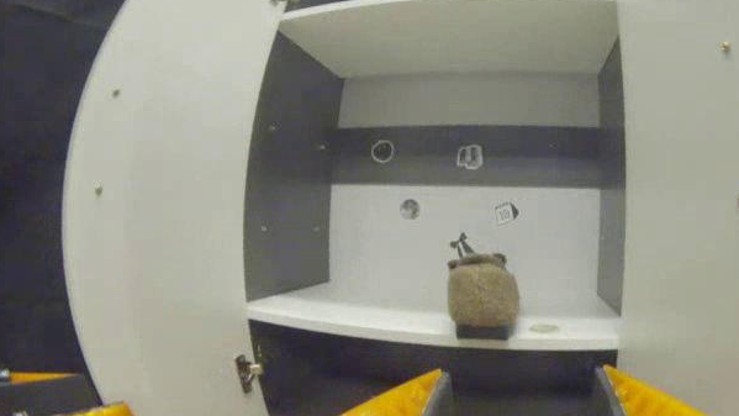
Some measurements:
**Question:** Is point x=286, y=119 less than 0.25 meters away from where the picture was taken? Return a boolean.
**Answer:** false

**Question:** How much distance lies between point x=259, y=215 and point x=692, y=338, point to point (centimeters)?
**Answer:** 52.9 centimeters

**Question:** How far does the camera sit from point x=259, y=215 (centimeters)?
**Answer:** 55.5 centimeters

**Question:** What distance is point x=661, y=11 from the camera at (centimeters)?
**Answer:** 21.1 centimeters

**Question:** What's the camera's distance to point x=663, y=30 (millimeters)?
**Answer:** 214 millimeters

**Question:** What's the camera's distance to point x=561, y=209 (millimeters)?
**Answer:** 598 millimeters

